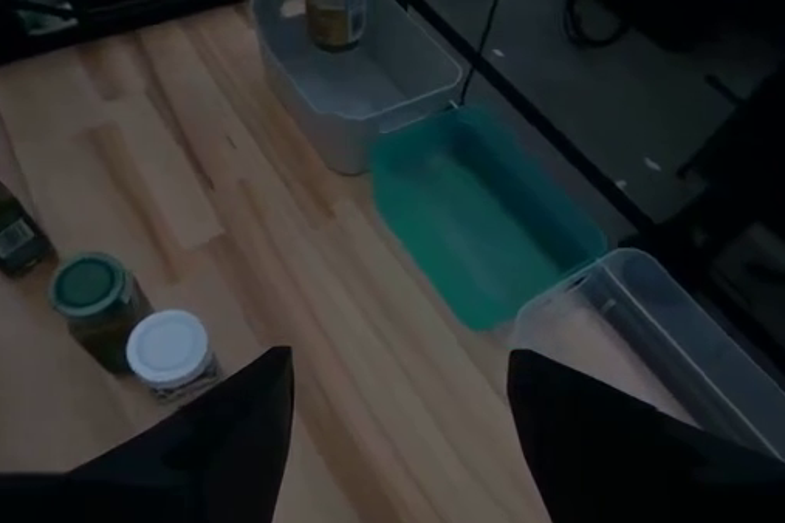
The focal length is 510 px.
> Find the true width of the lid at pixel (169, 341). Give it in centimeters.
4.4 centimeters
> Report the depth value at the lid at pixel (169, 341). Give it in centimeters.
28.7 centimeters
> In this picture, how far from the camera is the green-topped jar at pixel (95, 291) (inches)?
11.8 inches
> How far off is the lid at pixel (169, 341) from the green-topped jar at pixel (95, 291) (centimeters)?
5.7 centimeters
